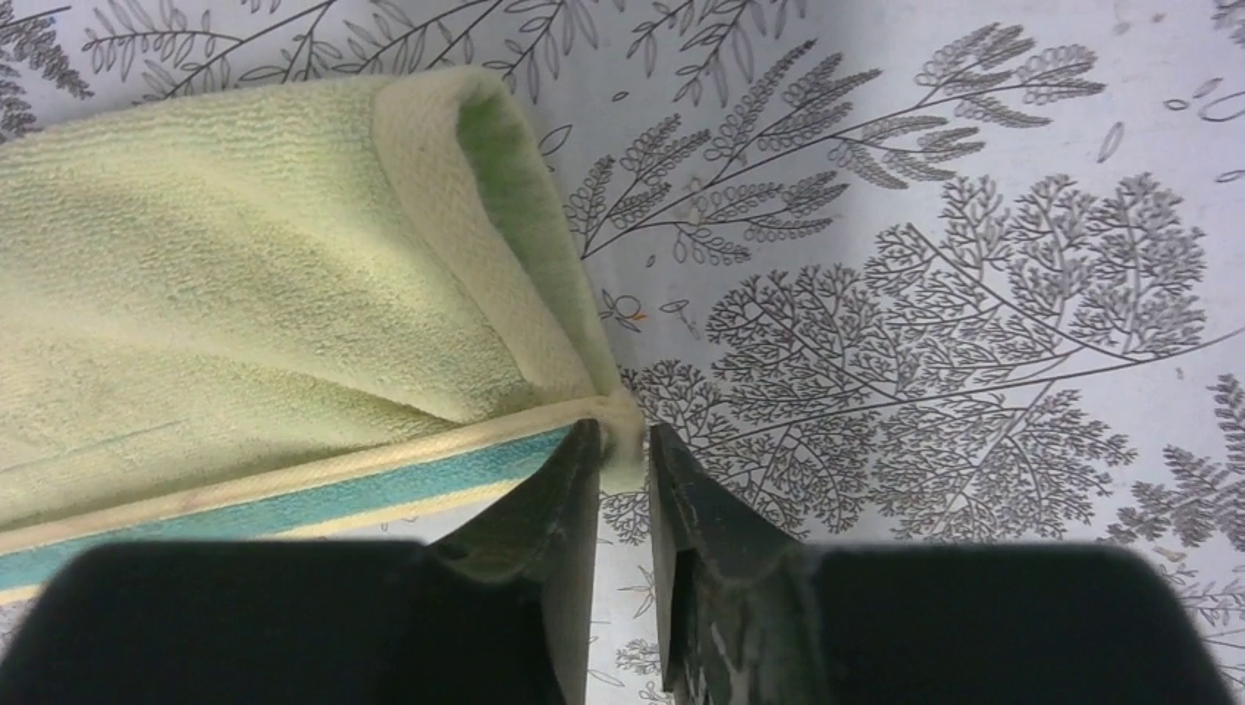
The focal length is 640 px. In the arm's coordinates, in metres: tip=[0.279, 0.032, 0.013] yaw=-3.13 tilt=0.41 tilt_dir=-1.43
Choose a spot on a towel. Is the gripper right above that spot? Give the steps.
Towel: pixel (295, 300)
Where the gripper would land: (625, 423)
Gap right in the picture: about -0.072 m
Gap up in the picture: about 0.033 m
Picture right, in the arm's axes = (cos(yaw), sin(yaw)) = (cos(-3.13), sin(-3.13)) = (-1.000, -0.012)
Picture up, in the arm's axes = (-sin(yaw), cos(yaw)) = (0.012, -1.000)
Move = gap right * picture right + gap up * picture up = -0.072 * (-1.000, -0.012) + 0.033 * (0.012, -1.000) = (0.072, -0.032) m
Goal = tip + move = (0.279, 0.032) + (0.072, -0.032) = (0.351, 0.000) m
Length of the move = sqrt(0.072^2 + (-0.032)^2) = 0.079 m
Lined up (within 0.02 m)? 0.079 >= 0.02, so no
